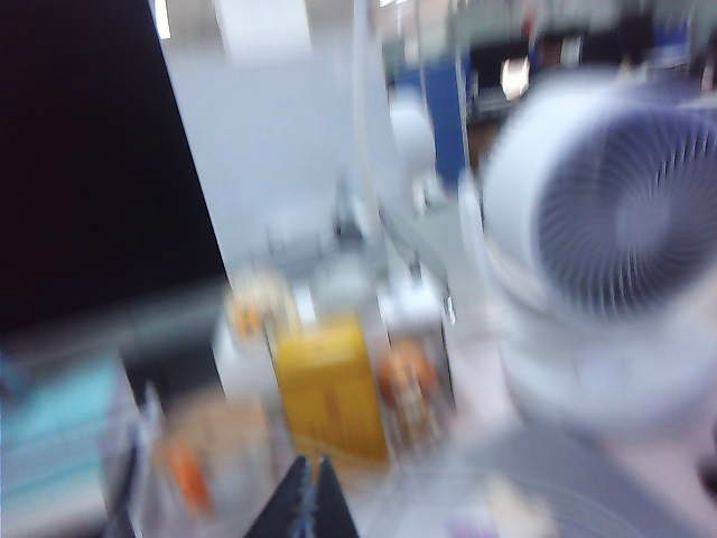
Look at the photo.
**Who's farther from the camera here, the surface at (417, 195) or the yellow box @ (327, 387)?**
It's the surface at (417, 195).

**What's the range from the camera to the surface at (231, 299)?**
The depth is 20.3 inches.

**farther from camera: the white fan @ (611, 248) than the surface at (494, 99)?**
No

**Which is closer to the camera if you compare the surface at (282, 161) and the surface at (400, 395)?**
The surface at (400, 395) is closer.

